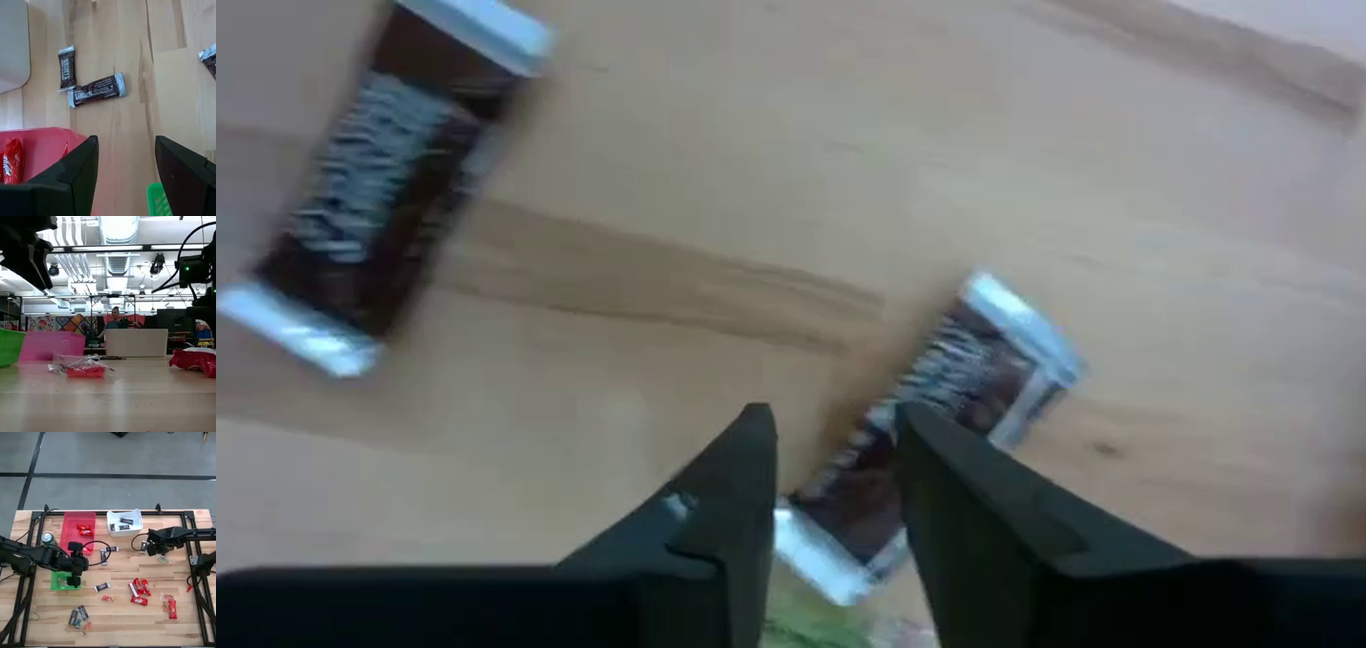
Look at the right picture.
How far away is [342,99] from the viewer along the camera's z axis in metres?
0.126

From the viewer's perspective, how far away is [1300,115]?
14.2 centimetres

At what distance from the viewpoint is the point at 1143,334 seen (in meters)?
0.145

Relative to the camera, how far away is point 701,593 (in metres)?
0.048

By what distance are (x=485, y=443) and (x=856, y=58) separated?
4.54 inches

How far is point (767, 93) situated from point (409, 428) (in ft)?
0.345

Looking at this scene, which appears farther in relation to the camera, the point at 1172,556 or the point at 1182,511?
the point at 1182,511

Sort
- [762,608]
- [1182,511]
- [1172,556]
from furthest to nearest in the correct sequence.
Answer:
[1182,511] → [762,608] → [1172,556]

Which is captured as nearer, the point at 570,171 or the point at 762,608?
the point at 762,608

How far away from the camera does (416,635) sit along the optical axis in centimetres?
3.3

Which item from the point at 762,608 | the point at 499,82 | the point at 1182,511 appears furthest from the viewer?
the point at 1182,511

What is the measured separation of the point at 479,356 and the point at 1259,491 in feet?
0.611

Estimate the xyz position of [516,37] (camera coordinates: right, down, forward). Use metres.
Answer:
(-0.054, -0.056, 0.123)

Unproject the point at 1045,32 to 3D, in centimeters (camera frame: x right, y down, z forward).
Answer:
(5.5, -6.3, 13.5)

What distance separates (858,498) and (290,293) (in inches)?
4.84

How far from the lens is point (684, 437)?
0.140 m

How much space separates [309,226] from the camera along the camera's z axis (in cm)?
12.0

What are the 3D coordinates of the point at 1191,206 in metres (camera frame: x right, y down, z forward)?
(0.091, -0.027, 0.143)

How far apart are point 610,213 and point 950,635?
0.101 meters

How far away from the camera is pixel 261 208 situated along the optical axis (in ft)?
0.417

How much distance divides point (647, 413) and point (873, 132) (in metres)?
0.078

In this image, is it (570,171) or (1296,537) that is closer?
(570,171)

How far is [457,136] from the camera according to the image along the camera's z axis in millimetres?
121
